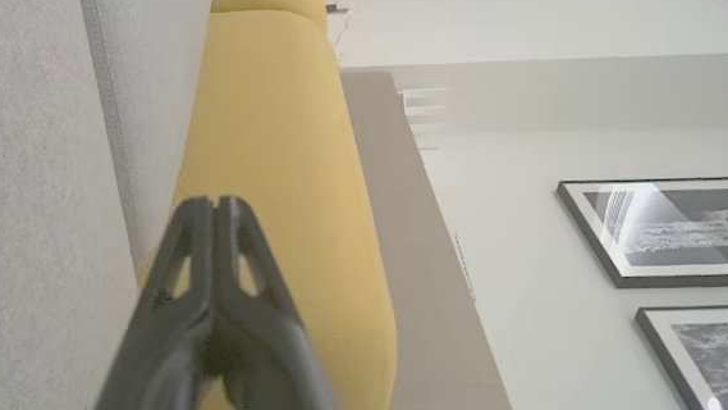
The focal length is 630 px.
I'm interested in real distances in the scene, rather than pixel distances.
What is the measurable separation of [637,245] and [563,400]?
570mm

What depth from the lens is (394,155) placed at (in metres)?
1.733

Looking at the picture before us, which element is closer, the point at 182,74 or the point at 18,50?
the point at 18,50

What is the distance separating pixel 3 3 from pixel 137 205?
0.484 meters

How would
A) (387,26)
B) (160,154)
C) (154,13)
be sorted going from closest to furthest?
(154,13) → (160,154) → (387,26)

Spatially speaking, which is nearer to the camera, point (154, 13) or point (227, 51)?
point (154, 13)

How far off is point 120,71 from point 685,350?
1.444 meters

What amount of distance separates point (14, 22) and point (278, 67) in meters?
1.150

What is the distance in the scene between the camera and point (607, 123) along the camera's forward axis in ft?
7.752

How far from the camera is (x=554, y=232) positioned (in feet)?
6.335

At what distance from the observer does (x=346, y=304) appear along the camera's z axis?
34.58 inches

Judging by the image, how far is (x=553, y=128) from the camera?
234.2 cm

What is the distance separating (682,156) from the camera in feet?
7.494

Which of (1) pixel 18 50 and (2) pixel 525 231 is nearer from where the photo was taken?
(1) pixel 18 50

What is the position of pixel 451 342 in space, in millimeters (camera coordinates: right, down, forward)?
(154, 254, 1253)

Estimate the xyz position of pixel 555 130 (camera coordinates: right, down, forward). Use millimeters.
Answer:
(640, -263, 2344)

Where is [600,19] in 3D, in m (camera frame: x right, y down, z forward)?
(0.836, -0.674, 2.465)

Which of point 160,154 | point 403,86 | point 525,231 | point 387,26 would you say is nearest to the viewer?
point 160,154

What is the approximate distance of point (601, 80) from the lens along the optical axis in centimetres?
225.8

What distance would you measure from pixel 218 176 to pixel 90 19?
498mm

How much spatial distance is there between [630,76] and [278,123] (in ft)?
4.915

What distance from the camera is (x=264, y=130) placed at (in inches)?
46.44

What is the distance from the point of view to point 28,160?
271 millimetres
